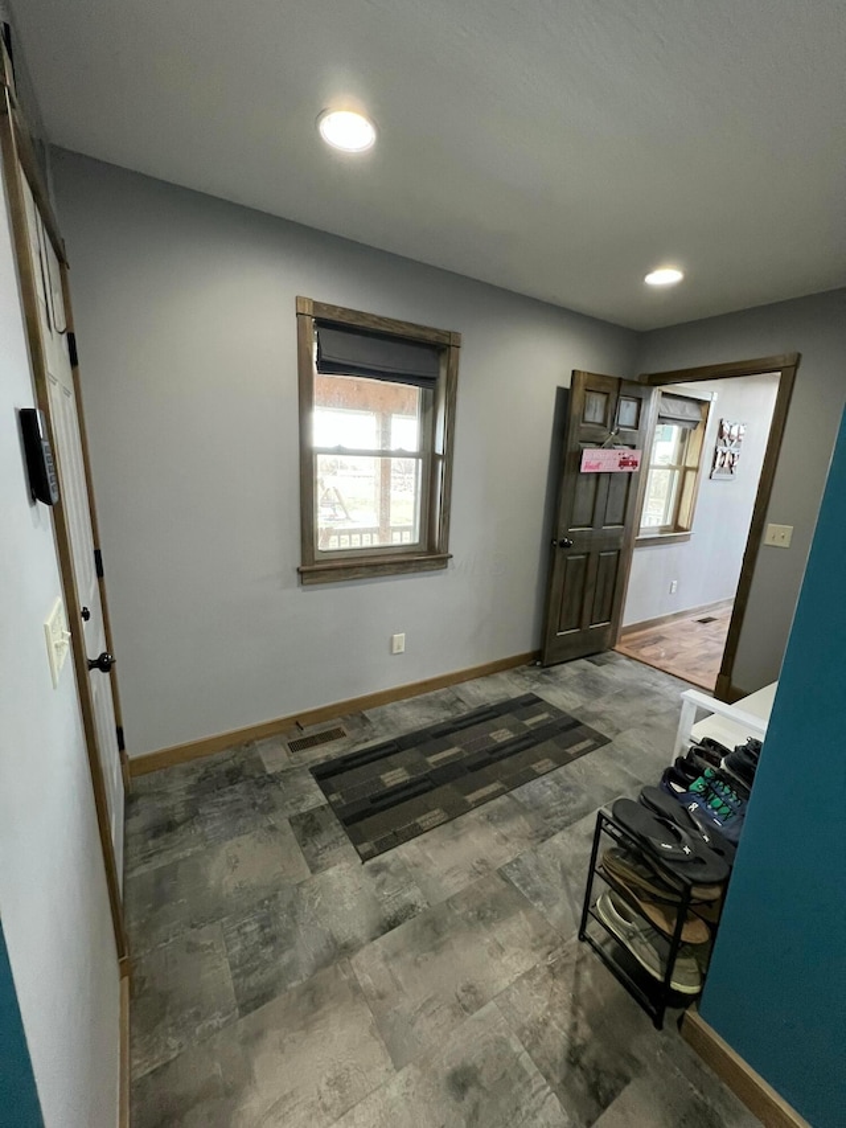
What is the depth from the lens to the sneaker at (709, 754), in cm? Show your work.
Opposite edges: (692, 743), (722, 762)
Real size parallel to the image plane ≈ 12.5 cm
Size in the image = sqrt((722 - 692)^2 + (762 - 743)^2) = 36 px
Focal length ≈ 440 px
Distance from the camera = focal length * real size / size in the image = 440 * 12.5 / 36 = 152.8 cm
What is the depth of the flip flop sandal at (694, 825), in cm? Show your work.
Opposite edges: (643, 788), (736, 851)
Real size parallel to the image plane ≈ 32.5 cm
Size in the image = sqrt((736 - 643)^2 + (851 - 788)^2) = 112 px
Distance from the camera = focal length * real size / size in the image = 440 * 32.5 / 112 = 127.7 cm
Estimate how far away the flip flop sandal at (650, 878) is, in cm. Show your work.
Opposite edges: (602, 855), (717, 900)
Real size parallel to the image plane ≈ 33.9 cm
Size in the image = sqrt((717 - 602)^2 + (900 - 855)^2) = 123 px
Distance from the camera = focal length * real size / size in the image = 440 * 33.9 / 123 = 121.3 cm
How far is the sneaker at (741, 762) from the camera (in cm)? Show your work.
Opposite edges: (758, 740), (746, 789)
Real size parallel to the image plane ≈ 16.2 cm
Size in the image = sqrt((758 - 746)^2 + (789 - 740)^2) = 50 px
Distance from the camera = focal length * real size / size in the image = 440 * 16.2 / 50 = 142.6 cm
